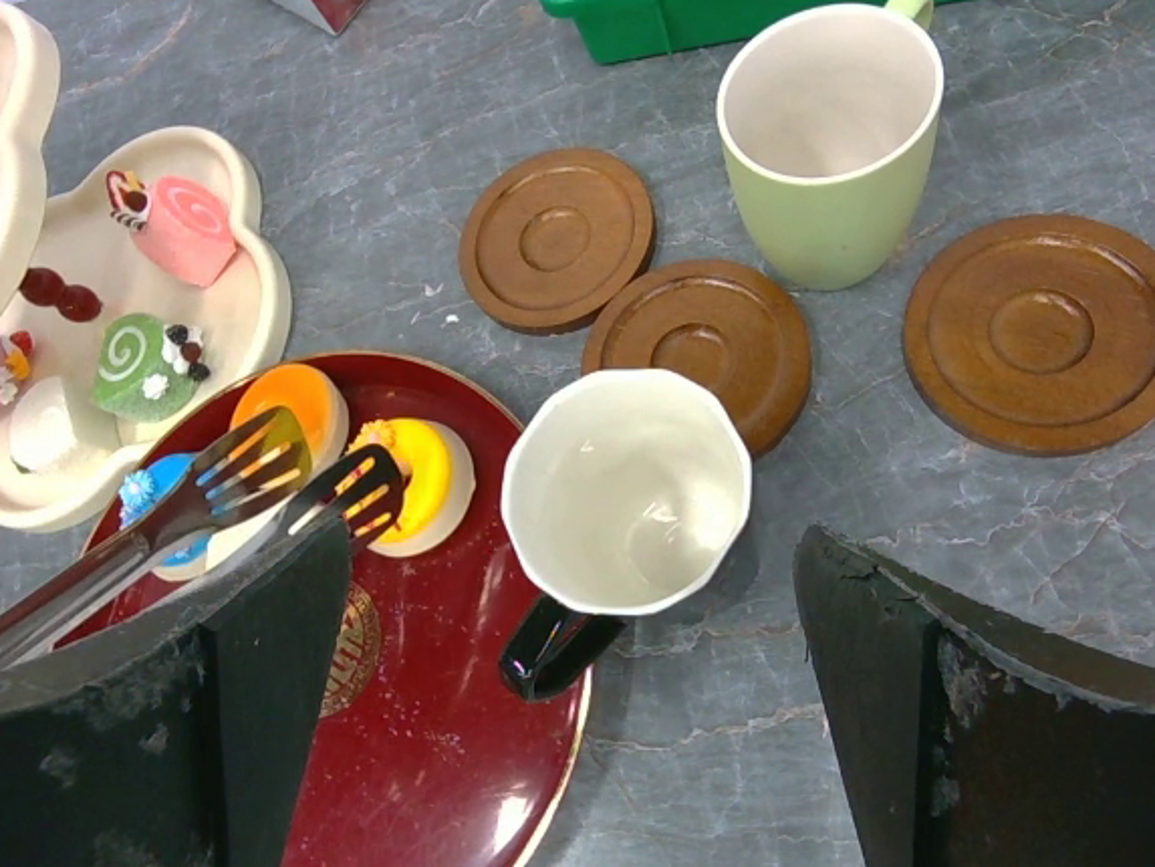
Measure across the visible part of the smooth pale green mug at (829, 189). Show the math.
Real size ~ 11.7 cm
Edge pixels: (829, 7), (829, 289)
Apparent size = 289 - 7 = 282 px
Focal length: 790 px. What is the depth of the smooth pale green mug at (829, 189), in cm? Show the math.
Depth = focal length * real size / apparent size = 790 * 11.7 / 282 = 32.8 cm
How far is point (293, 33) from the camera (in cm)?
55.9
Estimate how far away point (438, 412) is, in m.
0.411
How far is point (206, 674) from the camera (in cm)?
9.4
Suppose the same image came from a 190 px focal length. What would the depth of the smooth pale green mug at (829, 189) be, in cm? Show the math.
Depth = focal length * real size / apparent size = 190 * 11.7 / 282 = 7.9 cm
